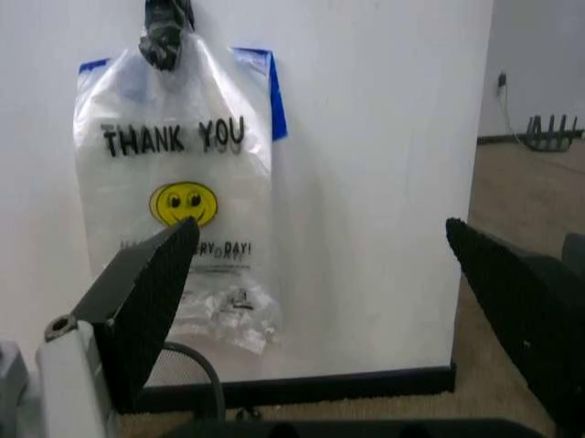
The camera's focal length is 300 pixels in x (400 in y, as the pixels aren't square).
The z-distance from the camera to the white wall @ (x=374, y=182) is 536 mm.
Comparing point (x=514, y=133) and point (x=14, y=232), the smaller distance from the camera belongs to point (x=14, y=232).
The z-distance from the camera to point (x=128, y=337) is 76 mm.
The distance from the camera to point (x=207, y=218) is 481 mm.
In this image, the depth of point (x=546, y=230) is roughly 1312 mm.
